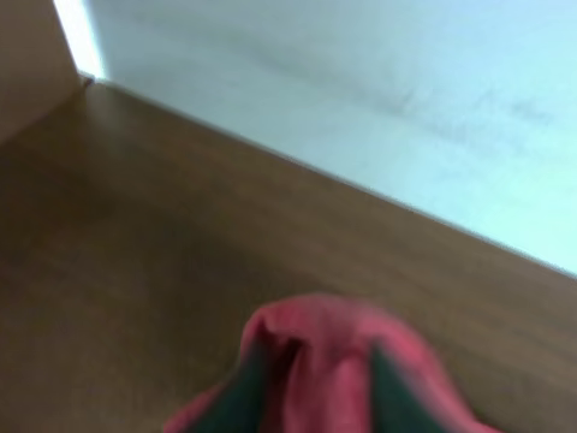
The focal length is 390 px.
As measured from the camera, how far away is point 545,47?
296mm

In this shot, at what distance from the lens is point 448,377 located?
1.188 ft

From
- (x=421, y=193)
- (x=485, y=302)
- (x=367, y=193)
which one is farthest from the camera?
(x=367, y=193)

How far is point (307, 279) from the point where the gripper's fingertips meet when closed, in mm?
321

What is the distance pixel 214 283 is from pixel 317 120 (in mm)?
210

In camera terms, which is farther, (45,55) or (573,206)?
(45,55)

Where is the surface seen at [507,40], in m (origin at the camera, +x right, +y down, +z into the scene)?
(0.179, -0.144, 0.304)

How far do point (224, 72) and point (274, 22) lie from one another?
0.094 metres

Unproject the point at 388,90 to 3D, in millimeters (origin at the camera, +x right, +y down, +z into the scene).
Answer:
(100, -125, 381)

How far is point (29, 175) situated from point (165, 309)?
9.37 inches

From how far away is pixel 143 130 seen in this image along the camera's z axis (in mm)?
527

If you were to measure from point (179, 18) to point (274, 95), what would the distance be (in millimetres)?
126

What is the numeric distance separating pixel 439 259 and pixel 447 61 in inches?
8.68

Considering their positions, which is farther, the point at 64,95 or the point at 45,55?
the point at 64,95

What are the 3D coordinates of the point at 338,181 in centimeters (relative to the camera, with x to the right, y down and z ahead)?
(6.5, -4.5, 49.9)

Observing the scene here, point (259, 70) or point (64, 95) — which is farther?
point (64, 95)

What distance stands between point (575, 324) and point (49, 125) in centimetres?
67.2

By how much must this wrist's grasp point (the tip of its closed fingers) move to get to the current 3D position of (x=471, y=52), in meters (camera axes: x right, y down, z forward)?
(0.151, -0.175, 0.228)

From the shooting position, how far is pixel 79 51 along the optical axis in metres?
0.511

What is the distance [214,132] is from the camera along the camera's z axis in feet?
1.762

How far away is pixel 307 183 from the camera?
49.9 centimetres

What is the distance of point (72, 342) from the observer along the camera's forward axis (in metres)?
0.355

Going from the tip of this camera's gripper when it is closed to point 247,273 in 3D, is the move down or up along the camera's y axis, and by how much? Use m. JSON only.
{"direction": "down", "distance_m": 0.026}

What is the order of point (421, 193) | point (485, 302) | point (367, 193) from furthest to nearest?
point (367, 193)
point (421, 193)
point (485, 302)

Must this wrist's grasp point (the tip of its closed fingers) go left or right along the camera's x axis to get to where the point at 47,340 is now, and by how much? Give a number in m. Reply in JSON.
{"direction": "left", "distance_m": 0.215}

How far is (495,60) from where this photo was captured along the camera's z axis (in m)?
0.319

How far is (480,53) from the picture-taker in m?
0.320
